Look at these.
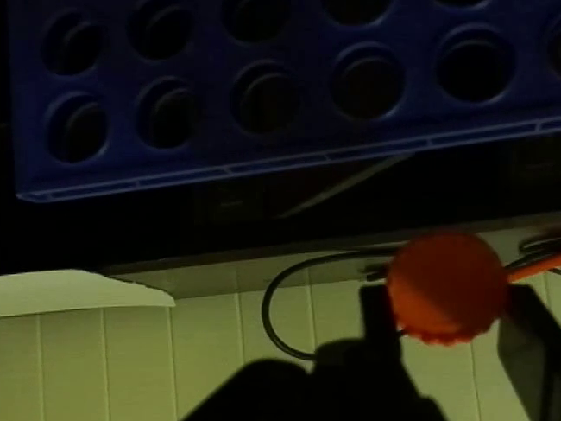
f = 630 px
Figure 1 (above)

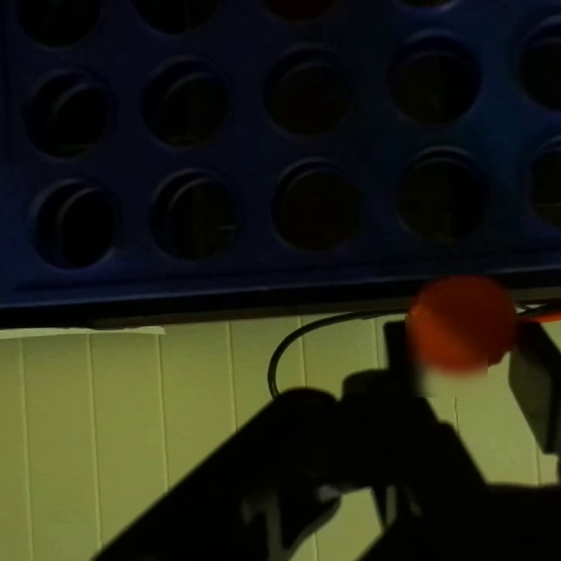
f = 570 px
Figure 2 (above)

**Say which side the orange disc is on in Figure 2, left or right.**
Right

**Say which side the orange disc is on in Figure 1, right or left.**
Right

